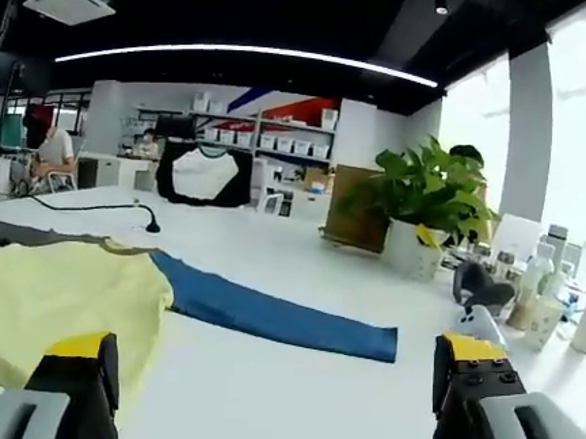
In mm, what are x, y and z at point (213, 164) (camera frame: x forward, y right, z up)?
(1309, -378, 262)

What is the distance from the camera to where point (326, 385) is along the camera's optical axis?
0.260 metres

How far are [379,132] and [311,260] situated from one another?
5137 millimetres

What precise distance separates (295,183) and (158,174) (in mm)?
2446

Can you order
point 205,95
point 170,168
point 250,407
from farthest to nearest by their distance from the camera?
point 205,95
point 170,168
point 250,407

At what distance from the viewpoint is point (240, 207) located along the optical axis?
49.61 inches

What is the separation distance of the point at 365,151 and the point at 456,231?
15.897 ft

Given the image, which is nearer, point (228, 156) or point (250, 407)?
point (250, 407)

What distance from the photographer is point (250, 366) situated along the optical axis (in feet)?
0.889

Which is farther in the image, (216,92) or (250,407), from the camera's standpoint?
(216,92)

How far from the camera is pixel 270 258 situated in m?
0.648

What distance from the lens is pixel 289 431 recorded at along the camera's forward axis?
0.625 feet

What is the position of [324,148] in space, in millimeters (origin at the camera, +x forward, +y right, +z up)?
(5217, 604, 1330)

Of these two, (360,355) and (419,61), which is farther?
(419,61)

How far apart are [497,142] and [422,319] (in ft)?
9.761

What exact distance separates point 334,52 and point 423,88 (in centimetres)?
168.2

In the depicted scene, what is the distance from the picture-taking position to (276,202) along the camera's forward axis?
2934mm

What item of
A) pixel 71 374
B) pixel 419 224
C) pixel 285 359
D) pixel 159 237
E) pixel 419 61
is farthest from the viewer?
pixel 419 61

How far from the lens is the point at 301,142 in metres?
5.164

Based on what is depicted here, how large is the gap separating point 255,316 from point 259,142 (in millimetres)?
5104

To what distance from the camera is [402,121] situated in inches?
204.05

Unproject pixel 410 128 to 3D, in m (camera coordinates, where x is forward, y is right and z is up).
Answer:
(5.034, 2.306, 1.756)

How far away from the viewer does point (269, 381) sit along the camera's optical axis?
0.252 metres
